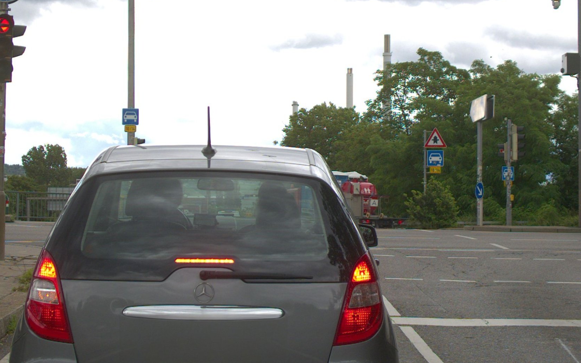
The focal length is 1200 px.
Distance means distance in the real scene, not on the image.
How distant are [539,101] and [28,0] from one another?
41.4m

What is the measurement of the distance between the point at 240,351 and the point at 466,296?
9.23 m

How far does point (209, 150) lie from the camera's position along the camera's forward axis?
6061mm

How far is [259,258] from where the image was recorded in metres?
5.02

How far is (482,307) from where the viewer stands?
1277 cm

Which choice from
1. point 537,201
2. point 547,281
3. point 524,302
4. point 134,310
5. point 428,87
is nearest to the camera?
point 134,310

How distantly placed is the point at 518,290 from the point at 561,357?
531 centimetres

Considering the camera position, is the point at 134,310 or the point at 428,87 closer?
the point at 134,310

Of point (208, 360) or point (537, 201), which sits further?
point (537, 201)

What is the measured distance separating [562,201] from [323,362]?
46319 mm

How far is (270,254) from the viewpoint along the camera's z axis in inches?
201

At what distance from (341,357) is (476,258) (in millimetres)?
14876

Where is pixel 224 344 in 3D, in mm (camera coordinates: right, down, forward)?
(-279, 683, 5076)

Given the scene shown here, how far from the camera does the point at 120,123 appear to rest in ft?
142

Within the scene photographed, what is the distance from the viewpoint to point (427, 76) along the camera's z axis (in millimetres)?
73876

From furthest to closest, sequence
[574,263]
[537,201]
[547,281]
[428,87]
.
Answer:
[428,87]
[537,201]
[574,263]
[547,281]

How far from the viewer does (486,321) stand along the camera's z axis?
1171 centimetres

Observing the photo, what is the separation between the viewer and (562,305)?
42.9ft

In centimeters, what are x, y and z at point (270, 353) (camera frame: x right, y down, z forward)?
(-8, 70, 496)

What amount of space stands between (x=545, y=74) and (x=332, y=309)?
57.3 meters

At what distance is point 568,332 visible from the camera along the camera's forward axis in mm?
10988

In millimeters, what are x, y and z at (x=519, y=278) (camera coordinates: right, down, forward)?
(3139, 1323, 16512)

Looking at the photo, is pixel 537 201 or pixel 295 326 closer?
pixel 295 326
